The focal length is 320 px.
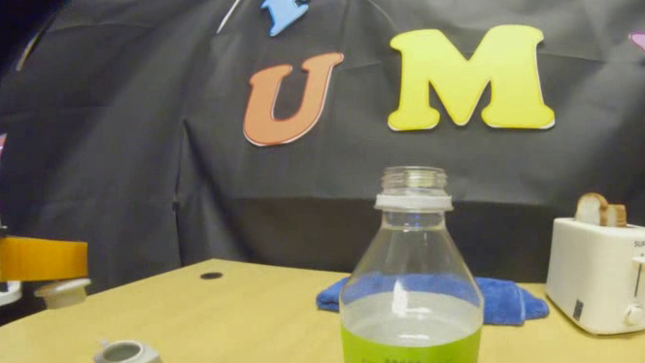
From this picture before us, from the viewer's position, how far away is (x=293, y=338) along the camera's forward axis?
0.332 meters

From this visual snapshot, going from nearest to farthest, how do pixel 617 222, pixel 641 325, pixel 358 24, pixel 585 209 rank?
1. pixel 641 325
2. pixel 617 222
3. pixel 585 209
4. pixel 358 24

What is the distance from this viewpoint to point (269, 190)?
82.6 cm

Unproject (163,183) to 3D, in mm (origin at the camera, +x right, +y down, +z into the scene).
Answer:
(-591, -26, 1037)

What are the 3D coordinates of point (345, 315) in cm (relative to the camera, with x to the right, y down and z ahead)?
(0.7, 5.7, 10.8)

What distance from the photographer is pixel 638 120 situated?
349mm

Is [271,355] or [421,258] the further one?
[271,355]

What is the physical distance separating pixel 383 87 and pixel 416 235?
66.4 centimetres

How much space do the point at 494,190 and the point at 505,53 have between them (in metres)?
0.357

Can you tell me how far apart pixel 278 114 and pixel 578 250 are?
801mm

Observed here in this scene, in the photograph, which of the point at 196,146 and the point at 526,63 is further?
the point at 196,146

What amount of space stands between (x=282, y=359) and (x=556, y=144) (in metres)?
0.596

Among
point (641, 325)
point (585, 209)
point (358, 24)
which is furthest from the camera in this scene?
point (358, 24)

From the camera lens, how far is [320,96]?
31.54 inches

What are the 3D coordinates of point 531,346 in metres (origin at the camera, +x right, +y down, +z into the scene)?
(0.228, 0.208, 0.241)

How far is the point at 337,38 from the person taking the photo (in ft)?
2.716

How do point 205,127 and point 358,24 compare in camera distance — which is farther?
point 205,127

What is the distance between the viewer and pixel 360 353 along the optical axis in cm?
9.7

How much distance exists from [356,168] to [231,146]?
45.4 centimetres

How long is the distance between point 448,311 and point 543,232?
1.695 feet

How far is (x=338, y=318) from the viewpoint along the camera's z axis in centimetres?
39.0

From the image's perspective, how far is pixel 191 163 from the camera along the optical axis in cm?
105.0

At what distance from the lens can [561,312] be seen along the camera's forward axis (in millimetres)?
321
